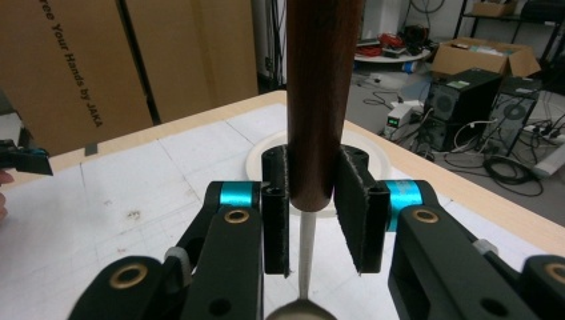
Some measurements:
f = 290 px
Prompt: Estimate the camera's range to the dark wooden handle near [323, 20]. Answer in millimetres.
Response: ~71 mm.

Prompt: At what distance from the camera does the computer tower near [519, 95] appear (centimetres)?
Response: ~134.5 cm.

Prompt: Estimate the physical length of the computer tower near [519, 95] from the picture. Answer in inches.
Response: ~15.9 in.

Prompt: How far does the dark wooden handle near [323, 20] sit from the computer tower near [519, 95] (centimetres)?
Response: ~170.2 cm.

